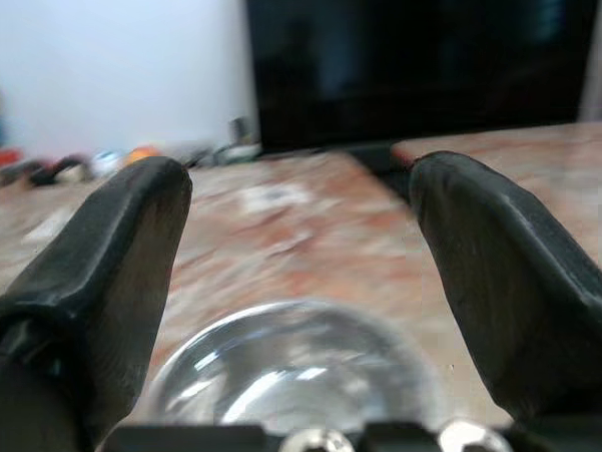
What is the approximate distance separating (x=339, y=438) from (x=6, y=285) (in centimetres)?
49.4

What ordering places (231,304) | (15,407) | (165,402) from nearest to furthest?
(15,407) → (165,402) → (231,304)

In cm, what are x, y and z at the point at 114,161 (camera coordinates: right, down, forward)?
(-60.7, -21.0, 128.5)

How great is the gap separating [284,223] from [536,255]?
48.2cm

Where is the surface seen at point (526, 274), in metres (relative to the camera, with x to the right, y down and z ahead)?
(0.035, 0.007, 0.063)

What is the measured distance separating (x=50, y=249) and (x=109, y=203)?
1.2 cm

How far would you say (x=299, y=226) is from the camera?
530 millimetres

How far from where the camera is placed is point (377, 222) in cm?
52.5

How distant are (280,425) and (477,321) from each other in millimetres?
195

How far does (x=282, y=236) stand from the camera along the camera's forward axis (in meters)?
0.503

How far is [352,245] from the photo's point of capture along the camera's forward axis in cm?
47.1

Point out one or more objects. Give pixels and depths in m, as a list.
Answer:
- bowl (293, 376): 0.265 m

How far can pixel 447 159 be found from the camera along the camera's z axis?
89mm

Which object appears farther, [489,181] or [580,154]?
[580,154]

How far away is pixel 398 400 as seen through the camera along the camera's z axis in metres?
0.229

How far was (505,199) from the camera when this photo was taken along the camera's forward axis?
0.229ft

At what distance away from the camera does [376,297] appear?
369 millimetres

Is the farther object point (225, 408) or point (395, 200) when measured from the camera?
point (395, 200)
